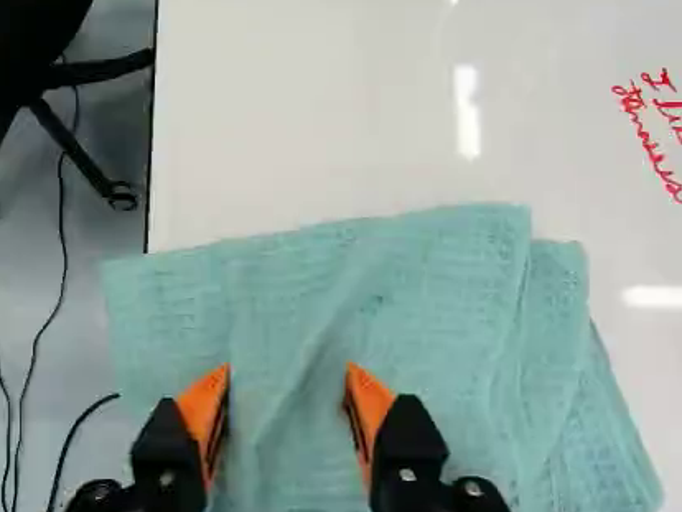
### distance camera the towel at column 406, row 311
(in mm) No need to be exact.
205 millimeters.

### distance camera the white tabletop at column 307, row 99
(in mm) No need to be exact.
253 millimeters.

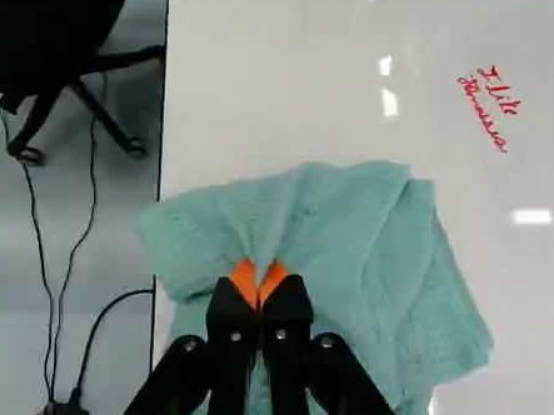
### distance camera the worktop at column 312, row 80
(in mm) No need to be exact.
293 millimeters.

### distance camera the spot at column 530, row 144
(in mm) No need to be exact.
290 millimeters.

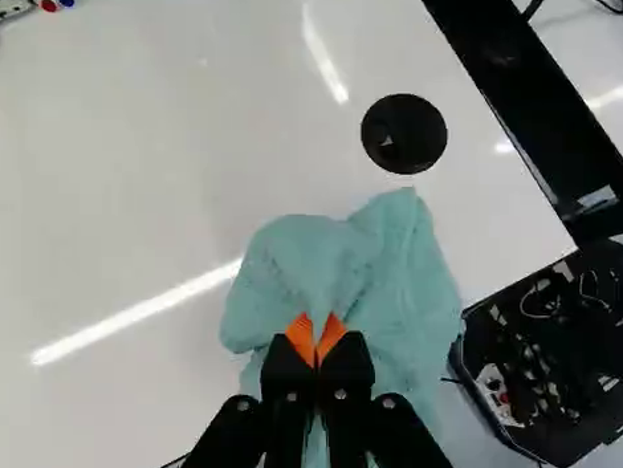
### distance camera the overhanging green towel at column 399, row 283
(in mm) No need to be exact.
180 millimeters.

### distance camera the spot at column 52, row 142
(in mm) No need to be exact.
350 millimeters.

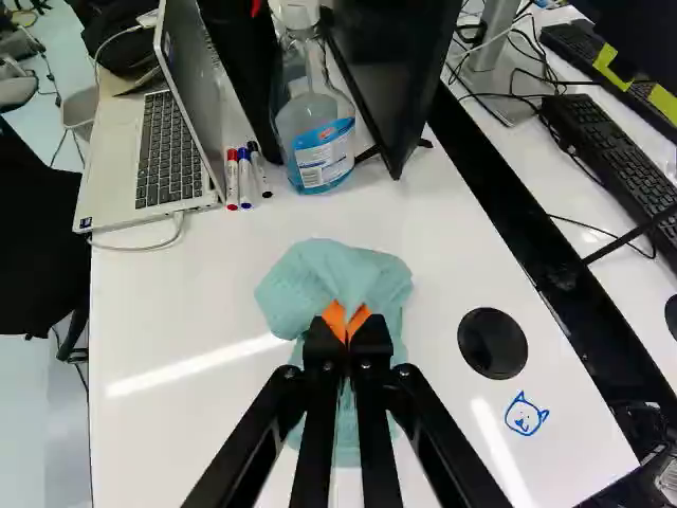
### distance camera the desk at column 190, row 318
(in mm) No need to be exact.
342 millimeters.

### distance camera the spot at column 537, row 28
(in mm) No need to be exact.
587 millimeters.

